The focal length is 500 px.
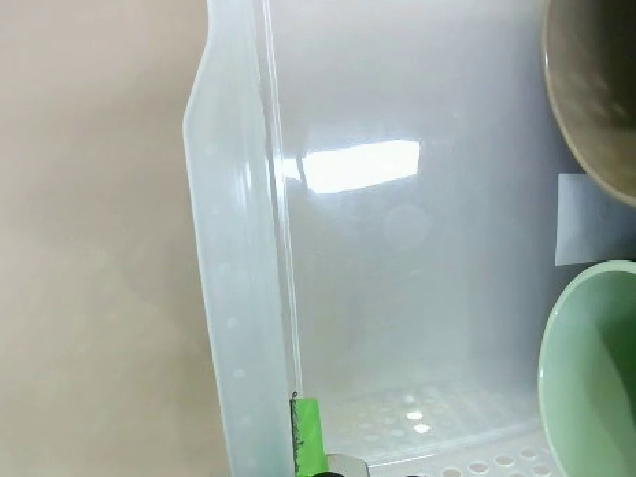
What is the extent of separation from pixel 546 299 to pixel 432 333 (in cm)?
5.2

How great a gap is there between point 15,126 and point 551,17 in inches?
7.73

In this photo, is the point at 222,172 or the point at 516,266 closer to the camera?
the point at 222,172

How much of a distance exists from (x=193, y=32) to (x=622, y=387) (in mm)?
203

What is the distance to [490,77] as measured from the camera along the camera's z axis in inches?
6.61

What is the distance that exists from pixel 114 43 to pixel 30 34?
0.118ft

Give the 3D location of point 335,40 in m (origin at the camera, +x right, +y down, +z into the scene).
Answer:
(0.007, -0.066, 0.158)

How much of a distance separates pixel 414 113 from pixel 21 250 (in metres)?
0.160

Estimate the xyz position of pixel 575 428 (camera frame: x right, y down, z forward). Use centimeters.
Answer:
(9.7, 6.8, 15.9)

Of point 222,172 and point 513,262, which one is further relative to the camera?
point 513,262

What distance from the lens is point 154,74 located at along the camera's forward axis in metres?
0.165

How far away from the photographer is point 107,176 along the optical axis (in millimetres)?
171

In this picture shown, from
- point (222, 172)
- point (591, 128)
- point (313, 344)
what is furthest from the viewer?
point (313, 344)

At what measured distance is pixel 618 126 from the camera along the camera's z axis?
0.147 m

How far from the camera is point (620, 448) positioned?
0.144 meters

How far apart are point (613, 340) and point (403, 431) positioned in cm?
9.3

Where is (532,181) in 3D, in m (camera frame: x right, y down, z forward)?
(0.082, -0.023, 0.178)

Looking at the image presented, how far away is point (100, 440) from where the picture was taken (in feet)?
0.642

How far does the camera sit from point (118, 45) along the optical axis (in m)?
0.161

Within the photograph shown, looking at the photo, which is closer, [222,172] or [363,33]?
[222,172]

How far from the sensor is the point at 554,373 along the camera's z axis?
0.544 feet

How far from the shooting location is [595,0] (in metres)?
0.133

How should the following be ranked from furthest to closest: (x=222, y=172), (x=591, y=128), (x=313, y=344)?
(x=313, y=344) → (x=591, y=128) → (x=222, y=172)
